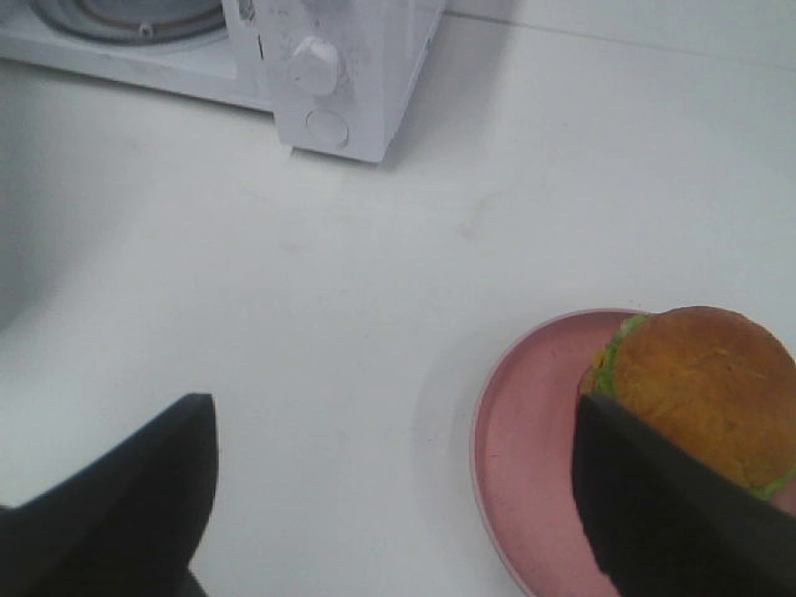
distance from camera to the pink plate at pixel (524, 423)? A rough figure will do.
Answer: 40 centimeters
The button at pixel (327, 124) sideways from the fingers: how far? A rough figure will do.
Answer: 5 centimeters left
fingertips to the microwave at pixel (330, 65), full move in tool frame pls
A rough figure will do.
Answer: 4 centimeters left / 5 centimeters up / 35 centimeters forward
From the wrist camera view, how far is the burger from the fingertips? A rough figure will do.
Answer: 25 centimeters
Along the gripper's axis, how far is the button at pixel (327, 124) ahead of the jaws? A rough figure will do.
Answer: 41 centimeters
